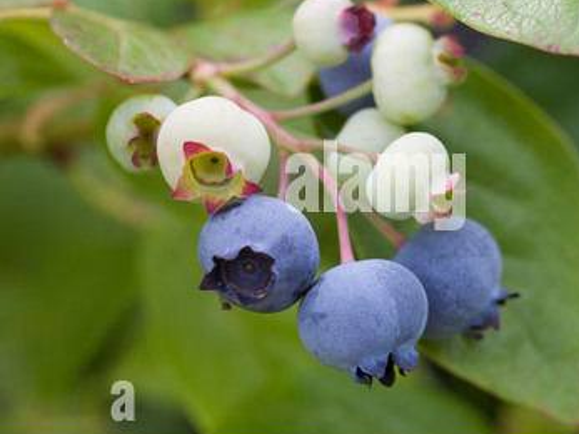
Question: Roughly how long would you say the reddish stem near <341, 214> is, in millimeters?
Answer: 12 mm

Question: Determine the physical width of the ripe blue blueberry near <364, 319>. (Unit: millimeters)
Answer: 13 mm

Question: Would you mind estimating how wide the pale green unripe berry near <212, 151> is, in millimeters?
Answer: 12 mm

